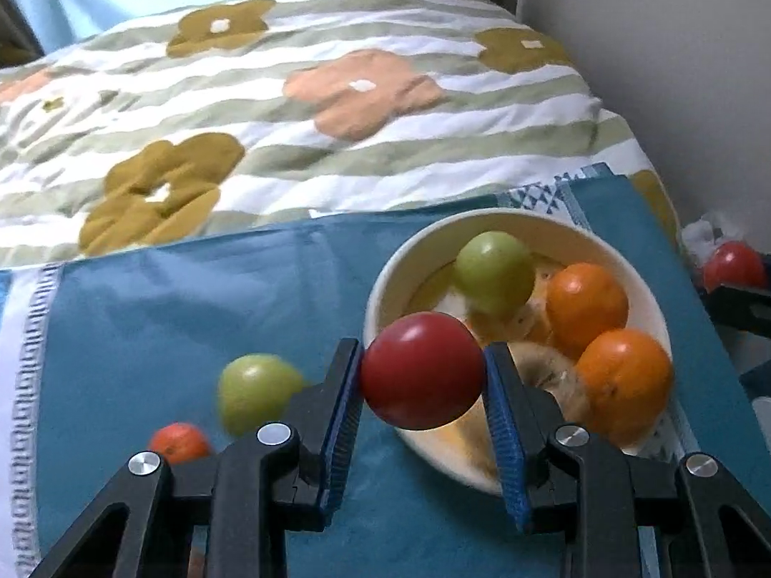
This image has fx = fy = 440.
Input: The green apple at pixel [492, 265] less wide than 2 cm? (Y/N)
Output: N
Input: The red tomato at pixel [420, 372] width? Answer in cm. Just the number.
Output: 3.2
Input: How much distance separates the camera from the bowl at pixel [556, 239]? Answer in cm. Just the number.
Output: 31.8
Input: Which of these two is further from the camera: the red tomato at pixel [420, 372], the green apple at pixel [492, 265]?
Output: green apple
